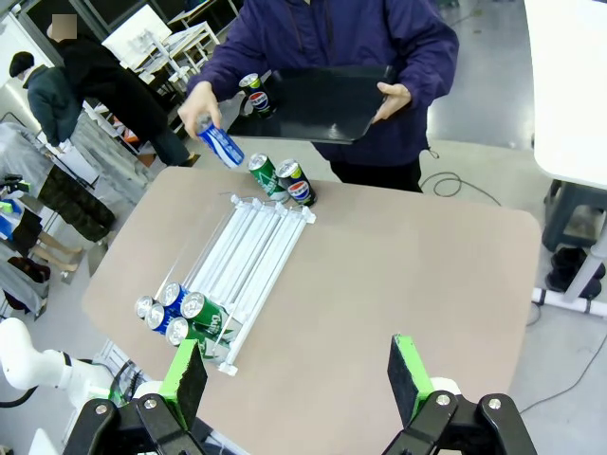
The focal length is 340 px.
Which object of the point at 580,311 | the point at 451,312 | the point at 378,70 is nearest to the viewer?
the point at 451,312

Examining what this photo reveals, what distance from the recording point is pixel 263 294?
69.5 centimetres

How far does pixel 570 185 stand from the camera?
3.278 feet

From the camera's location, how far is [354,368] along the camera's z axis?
0.546 meters

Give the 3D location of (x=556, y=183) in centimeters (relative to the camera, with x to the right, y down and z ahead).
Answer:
(123.6, -24.9, 135.5)

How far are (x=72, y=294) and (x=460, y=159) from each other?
3.520m

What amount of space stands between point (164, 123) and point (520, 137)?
2.435 m

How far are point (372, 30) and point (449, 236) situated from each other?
44.2 centimetres

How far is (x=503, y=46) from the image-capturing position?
2184 millimetres

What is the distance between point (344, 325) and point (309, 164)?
1.742 metres

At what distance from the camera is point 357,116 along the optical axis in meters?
0.599

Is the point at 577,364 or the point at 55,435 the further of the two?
the point at 55,435

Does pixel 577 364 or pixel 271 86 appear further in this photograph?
pixel 577 364

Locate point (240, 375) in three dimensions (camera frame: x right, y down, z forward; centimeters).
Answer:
(-12.3, 27.4, 61.9)

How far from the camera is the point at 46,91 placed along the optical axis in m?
1.461

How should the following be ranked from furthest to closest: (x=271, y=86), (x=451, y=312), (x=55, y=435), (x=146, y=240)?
(x=55, y=435) → (x=146, y=240) → (x=271, y=86) → (x=451, y=312)

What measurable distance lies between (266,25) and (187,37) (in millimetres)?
2524

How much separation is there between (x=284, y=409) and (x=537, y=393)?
1173 millimetres

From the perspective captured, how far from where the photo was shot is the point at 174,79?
9.928 feet

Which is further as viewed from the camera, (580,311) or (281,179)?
(580,311)

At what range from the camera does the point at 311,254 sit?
707mm

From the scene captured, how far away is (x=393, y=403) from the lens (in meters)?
0.488

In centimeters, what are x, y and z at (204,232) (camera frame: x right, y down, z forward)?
(-26.4, -0.4, 88.5)
